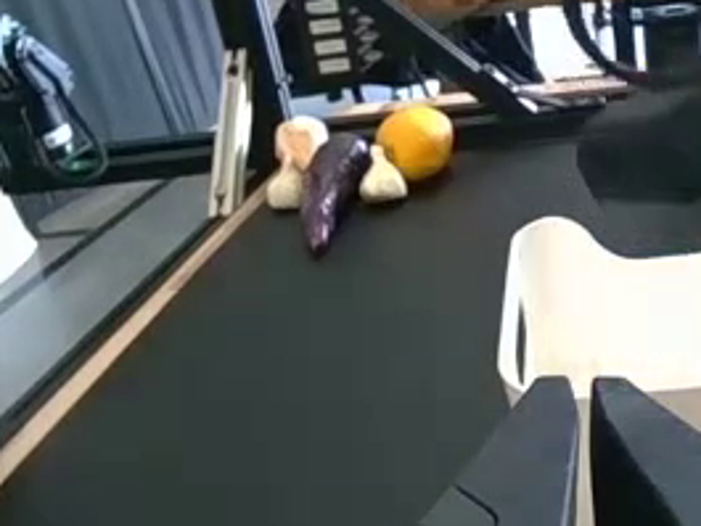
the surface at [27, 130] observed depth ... 932 mm
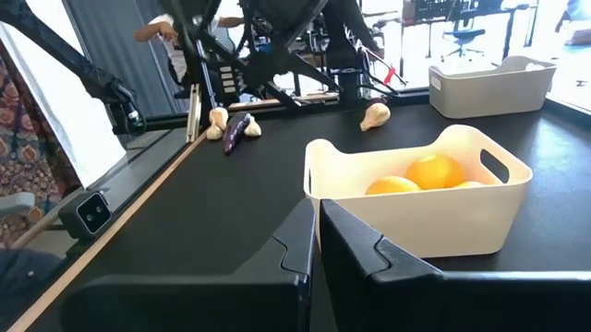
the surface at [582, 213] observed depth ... 325 mm
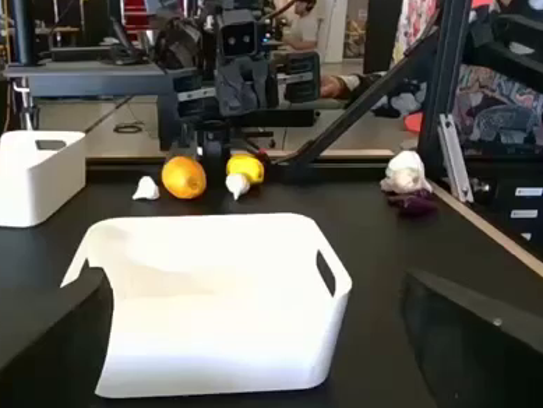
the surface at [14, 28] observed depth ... 982 mm
